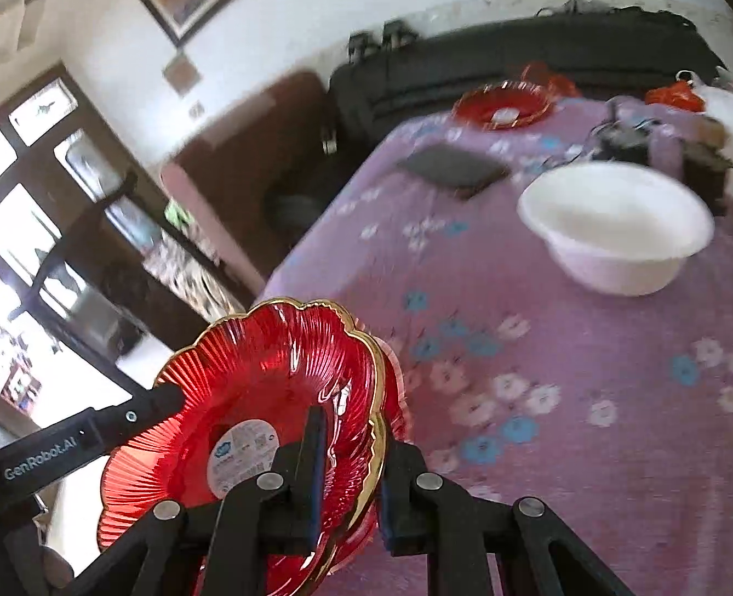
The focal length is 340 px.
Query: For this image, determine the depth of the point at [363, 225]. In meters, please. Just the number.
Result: 0.38
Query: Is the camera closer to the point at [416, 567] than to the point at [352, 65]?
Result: Yep.
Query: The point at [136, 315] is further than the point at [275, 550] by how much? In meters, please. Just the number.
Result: 0.54
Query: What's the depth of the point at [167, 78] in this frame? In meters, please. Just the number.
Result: 1.72
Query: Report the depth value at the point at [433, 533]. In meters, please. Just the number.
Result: 0.06
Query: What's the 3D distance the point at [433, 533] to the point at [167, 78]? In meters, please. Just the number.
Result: 2.74
